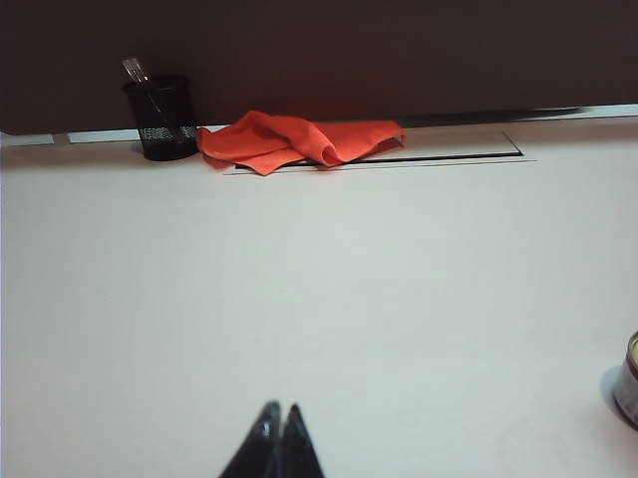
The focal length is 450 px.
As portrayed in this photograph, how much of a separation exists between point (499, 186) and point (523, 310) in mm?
215

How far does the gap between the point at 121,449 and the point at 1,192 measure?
0.49m

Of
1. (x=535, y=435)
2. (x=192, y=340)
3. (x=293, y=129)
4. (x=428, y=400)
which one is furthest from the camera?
(x=293, y=129)

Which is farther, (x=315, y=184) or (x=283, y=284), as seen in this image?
(x=315, y=184)

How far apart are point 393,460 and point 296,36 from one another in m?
0.57

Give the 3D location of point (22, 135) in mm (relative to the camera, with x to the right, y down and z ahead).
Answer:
(-504, -173, 751)

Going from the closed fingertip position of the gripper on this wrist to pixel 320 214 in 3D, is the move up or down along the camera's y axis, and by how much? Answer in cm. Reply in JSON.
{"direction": "up", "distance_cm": 6.6}

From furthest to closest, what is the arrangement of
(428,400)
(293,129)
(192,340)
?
(293,129) > (192,340) > (428,400)

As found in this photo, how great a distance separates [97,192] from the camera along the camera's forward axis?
573 millimetres

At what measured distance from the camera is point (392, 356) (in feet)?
0.99

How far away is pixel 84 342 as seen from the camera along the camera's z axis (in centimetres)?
33.6

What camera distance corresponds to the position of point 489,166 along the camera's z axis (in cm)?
56.1

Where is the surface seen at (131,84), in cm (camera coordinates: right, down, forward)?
(-27.6, -21.9, 63.8)

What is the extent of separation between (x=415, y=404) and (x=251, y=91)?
0.55 m

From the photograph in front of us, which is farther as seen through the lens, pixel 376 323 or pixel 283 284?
pixel 283 284

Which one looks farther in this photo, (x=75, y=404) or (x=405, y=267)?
(x=405, y=267)

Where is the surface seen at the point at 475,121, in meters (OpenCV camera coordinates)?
(0.229, -0.184, 0.704)

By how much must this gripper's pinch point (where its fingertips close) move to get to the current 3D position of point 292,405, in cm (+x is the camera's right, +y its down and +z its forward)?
(-1.2, 6.2, 17.9)

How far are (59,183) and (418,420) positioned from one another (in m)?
0.57

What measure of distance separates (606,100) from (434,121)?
0.25 metres

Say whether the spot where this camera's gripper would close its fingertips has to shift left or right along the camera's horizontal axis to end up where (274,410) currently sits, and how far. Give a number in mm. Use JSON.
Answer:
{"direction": "left", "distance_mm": 22}

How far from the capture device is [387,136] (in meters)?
0.62

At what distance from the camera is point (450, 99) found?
67.5cm

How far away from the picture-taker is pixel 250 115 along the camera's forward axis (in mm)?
690

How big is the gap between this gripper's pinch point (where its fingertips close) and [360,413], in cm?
18.5

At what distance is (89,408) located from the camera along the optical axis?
28.2 cm

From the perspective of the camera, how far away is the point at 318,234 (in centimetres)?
44.8
